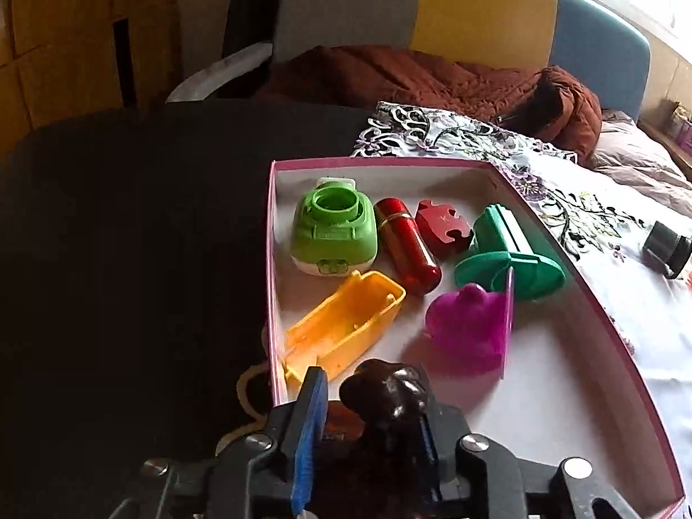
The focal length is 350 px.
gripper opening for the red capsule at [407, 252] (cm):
2.1
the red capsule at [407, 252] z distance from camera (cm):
19.4
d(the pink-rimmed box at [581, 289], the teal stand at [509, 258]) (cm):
5.9
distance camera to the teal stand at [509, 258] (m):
0.178
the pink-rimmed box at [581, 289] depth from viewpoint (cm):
18.6
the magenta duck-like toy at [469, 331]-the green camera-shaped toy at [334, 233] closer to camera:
magenta duck-like toy
